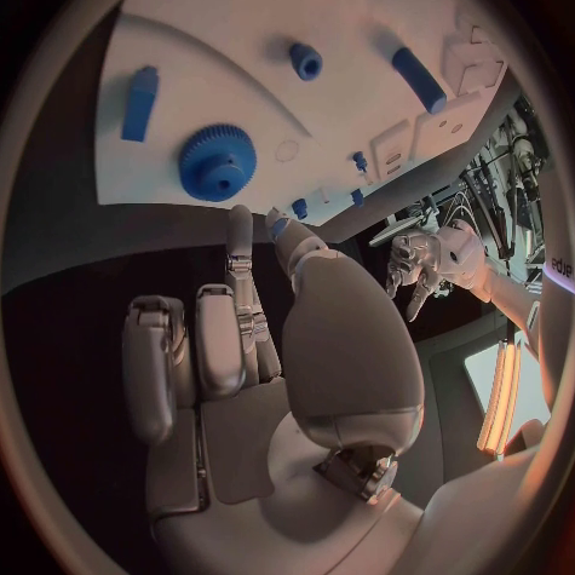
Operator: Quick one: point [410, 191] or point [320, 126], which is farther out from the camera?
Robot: point [410, 191]
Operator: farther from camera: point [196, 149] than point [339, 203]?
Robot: no
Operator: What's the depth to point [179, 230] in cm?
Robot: around 17.1 cm
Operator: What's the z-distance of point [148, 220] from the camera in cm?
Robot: around 12.4 cm
